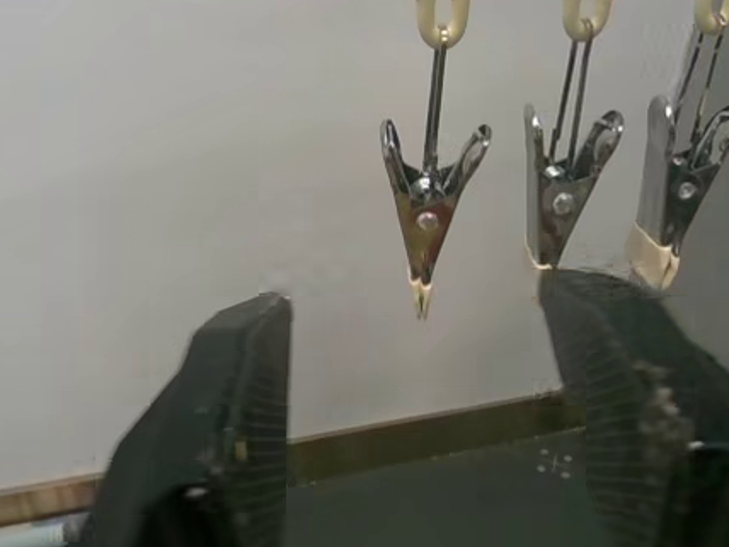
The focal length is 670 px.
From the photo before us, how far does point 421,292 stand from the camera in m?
0.236

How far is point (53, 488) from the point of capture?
99.4cm

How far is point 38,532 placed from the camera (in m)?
0.966

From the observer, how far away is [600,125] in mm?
187

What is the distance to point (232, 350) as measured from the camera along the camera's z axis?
0.080 meters

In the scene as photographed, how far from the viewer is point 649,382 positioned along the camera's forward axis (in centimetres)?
7.1

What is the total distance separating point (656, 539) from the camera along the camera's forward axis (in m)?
0.071
